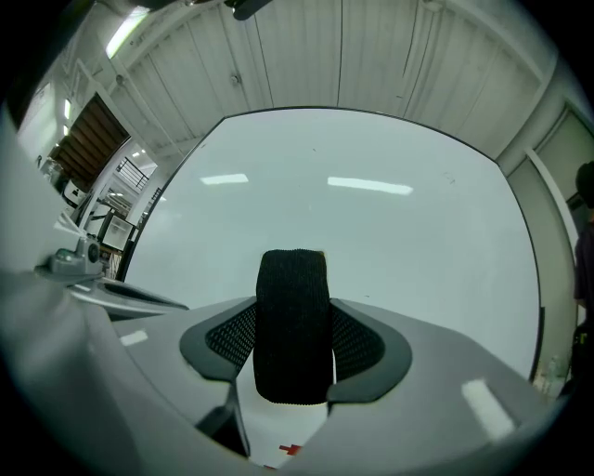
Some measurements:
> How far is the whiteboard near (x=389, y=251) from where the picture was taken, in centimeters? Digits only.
17.4
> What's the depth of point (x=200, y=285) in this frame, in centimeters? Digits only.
18.7
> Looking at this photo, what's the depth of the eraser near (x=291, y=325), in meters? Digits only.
0.083
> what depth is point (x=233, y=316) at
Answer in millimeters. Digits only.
64
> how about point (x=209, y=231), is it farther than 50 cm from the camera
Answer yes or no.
no
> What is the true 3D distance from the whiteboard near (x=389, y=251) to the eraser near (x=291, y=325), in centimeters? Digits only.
16.4
